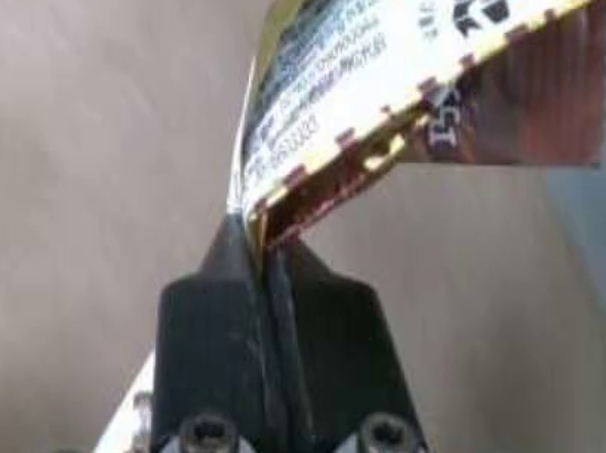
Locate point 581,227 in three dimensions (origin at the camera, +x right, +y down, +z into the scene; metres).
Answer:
(0.174, 0.001, 0.494)

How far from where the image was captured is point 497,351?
0.496 m

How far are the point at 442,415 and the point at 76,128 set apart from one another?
348mm

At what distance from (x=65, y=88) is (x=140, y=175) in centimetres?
10.9

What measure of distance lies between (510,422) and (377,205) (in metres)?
0.144

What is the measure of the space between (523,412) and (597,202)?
10.8cm

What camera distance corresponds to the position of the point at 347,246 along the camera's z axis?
21.10 inches

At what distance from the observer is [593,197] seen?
1.490 feet

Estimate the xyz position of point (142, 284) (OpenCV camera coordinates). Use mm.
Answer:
(-123, 34, 551)

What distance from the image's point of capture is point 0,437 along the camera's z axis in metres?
0.526

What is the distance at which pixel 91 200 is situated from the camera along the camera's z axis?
1.919ft

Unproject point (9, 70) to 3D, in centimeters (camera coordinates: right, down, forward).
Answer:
(-27.1, -10.9, 64.8)

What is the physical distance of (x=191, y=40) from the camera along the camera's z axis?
0.623m

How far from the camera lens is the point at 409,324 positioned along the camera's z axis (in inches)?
20.07

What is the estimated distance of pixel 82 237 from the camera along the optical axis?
574 mm

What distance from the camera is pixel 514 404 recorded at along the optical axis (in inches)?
18.97
